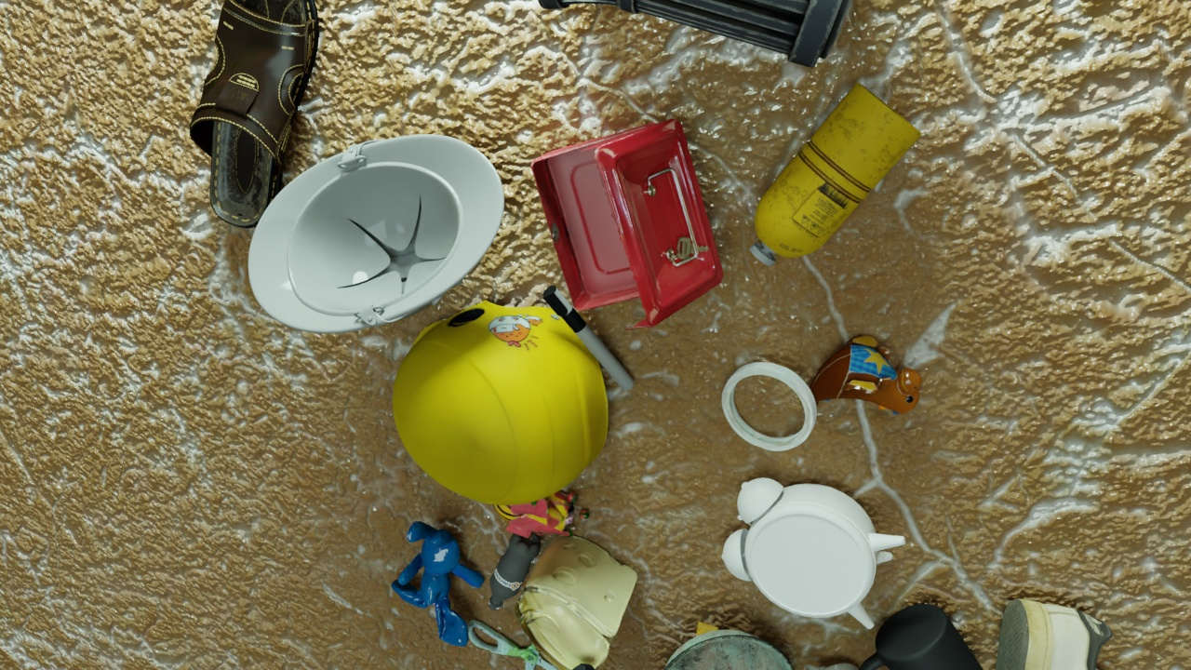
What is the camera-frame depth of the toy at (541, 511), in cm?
93.5
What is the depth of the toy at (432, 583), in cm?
99.3
